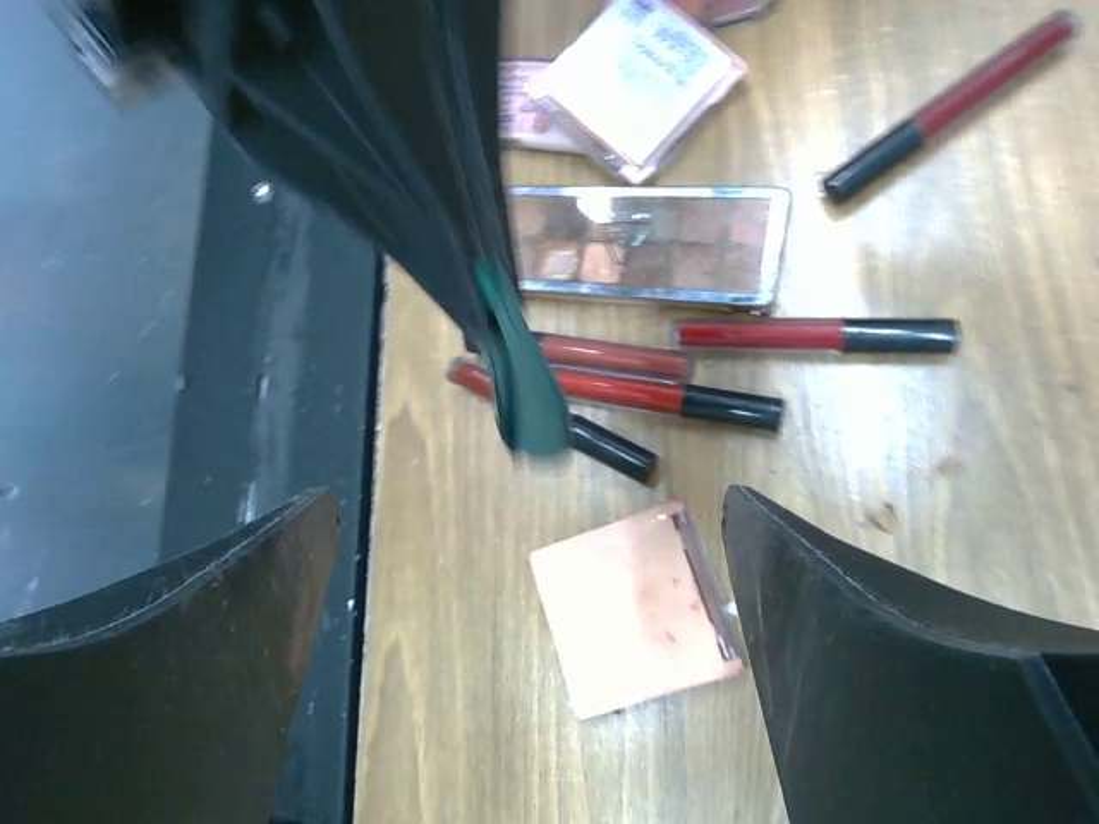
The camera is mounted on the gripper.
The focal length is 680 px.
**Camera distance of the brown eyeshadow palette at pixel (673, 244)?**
11.2 inches

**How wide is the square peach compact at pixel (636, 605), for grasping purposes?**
2.6 inches

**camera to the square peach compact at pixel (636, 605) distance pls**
10.1 inches

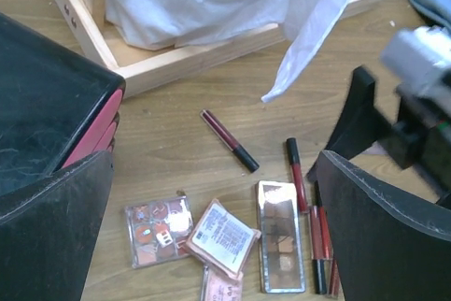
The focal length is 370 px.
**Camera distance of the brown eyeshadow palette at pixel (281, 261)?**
16.8 inches

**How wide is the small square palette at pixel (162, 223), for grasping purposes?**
2.7 inches

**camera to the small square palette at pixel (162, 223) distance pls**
15.6 inches

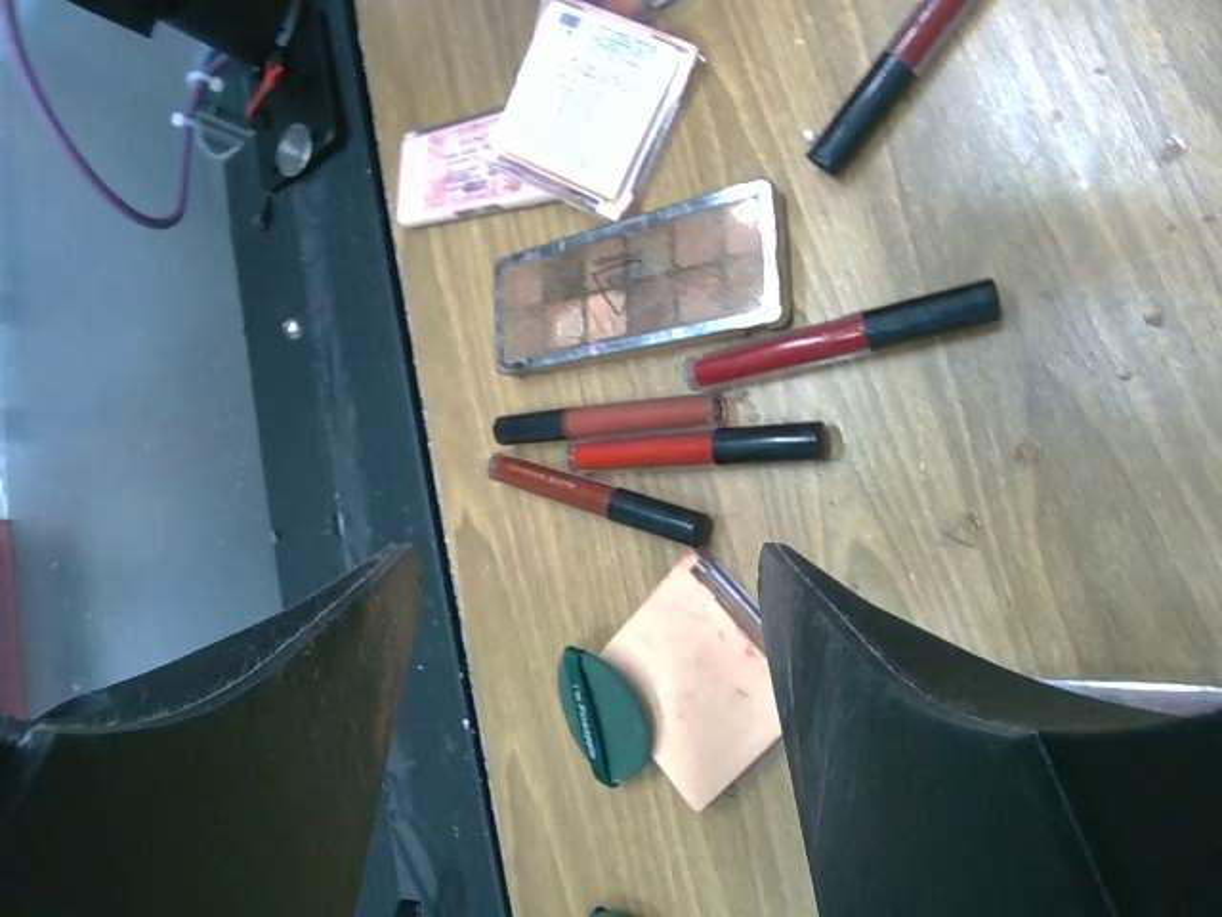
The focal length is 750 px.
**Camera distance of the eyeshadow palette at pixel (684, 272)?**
10.9 inches

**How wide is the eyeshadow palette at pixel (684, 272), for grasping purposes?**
2.0 inches

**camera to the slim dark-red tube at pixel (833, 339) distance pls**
9.6 inches

